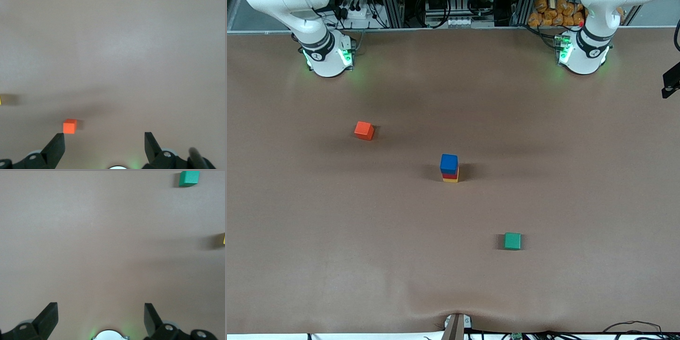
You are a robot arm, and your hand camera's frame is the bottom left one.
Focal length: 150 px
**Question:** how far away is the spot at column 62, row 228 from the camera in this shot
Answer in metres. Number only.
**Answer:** 0.639

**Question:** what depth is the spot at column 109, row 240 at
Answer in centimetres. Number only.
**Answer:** 64.3

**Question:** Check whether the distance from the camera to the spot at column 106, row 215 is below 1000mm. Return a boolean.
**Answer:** True

